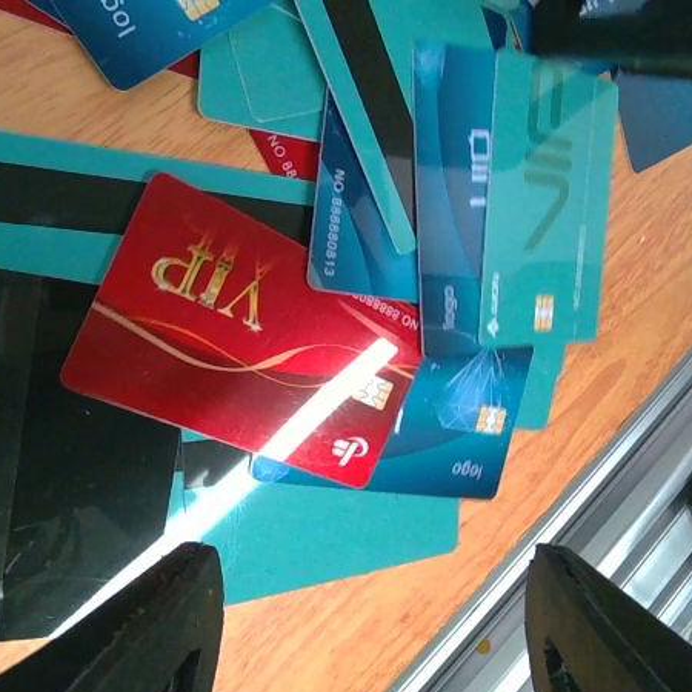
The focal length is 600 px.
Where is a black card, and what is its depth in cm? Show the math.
Location: (42, 483)
Opposite edges: (23, 637), (68, 281)
Apparent span = √((68 − 23)² + (637 − 281)²) = 359 px
True span ≈ 8.4 cm
Distance = focal length × true span ÷ apparent span = 600 × 8.4 ÷ 359 = 14.0 cm
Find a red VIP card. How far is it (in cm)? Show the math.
Location: (206, 337)
Opposite edges: (106, 276), (398, 411)
Apparent span = √((398 − 106)² + (411 − 276)²) = 322 px
True span ≈ 8.5 cm
Distance = focal length × true span ÷ apparent span = 600 × 8.5 ÷ 322 = 15.8 cm
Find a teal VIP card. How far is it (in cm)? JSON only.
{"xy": [554, 111], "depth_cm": 18.3}
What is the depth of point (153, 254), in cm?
14.0
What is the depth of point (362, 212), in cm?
15.9
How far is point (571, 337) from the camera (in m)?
0.205
